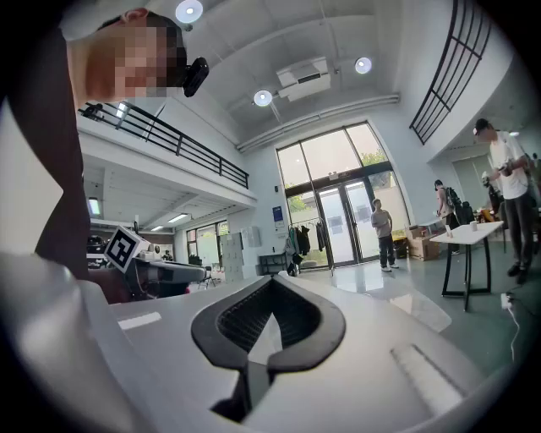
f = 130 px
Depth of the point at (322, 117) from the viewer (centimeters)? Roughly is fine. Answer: Close to 338 cm.
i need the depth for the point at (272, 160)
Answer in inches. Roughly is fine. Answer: Roughly 166 in.
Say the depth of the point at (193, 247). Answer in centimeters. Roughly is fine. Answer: 538 cm, roughly.
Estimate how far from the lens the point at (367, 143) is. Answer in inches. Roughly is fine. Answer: Maybe 127 in.
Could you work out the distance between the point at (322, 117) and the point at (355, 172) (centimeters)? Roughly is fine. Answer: Best guess: 205 cm.
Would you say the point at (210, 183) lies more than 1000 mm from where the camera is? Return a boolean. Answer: true
